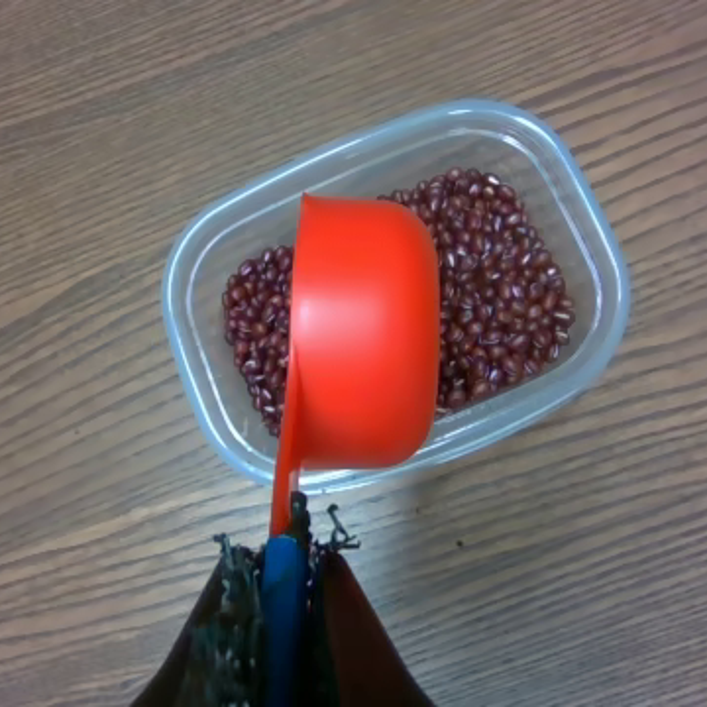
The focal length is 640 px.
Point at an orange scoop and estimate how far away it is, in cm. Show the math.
Location: (362, 364)
Opposite edges: (288, 364), (437, 378)
Apparent span = sqrt((437 - 288)^2 + (378 - 364)^2) = 150 px
Actual span ≈ 2.5 cm
Distance from the camera = focal length * actual span / apparent span = 640 * 2.5 / 150 = 10.7 cm
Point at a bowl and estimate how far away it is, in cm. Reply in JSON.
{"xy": [486, 136], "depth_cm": 23.7}
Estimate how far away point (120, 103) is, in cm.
33.7
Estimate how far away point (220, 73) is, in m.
0.331
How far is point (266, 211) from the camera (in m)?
0.246
